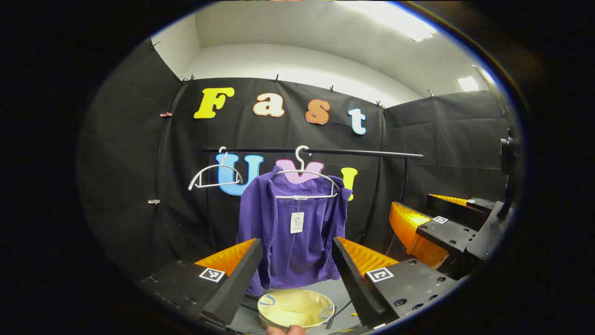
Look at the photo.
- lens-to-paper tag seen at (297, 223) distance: 21.0 inches
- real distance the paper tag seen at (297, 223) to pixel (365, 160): 35.0 inches
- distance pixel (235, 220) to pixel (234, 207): 4.3 inches
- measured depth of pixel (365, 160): 45.0 inches
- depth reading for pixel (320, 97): 42.6 inches
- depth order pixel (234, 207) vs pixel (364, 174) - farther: pixel (364, 174)
